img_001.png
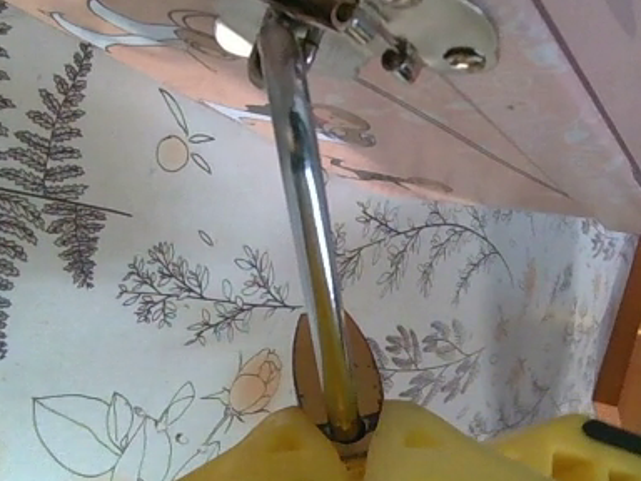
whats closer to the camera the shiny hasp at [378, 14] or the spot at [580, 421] Closer: the shiny hasp at [378, 14]
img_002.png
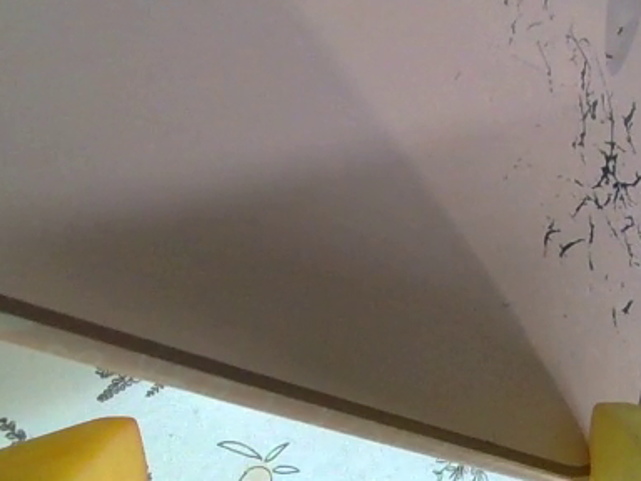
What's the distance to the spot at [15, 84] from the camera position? 6.8 cm.
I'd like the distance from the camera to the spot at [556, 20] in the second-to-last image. I'd estimate 7.1 cm.
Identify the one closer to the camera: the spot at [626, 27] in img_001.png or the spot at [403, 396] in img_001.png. The spot at [626, 27] in img_001.png sits closer.
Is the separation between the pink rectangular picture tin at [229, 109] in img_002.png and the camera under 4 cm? No
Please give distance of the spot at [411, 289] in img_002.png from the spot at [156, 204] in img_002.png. Just about 3.5 cm.
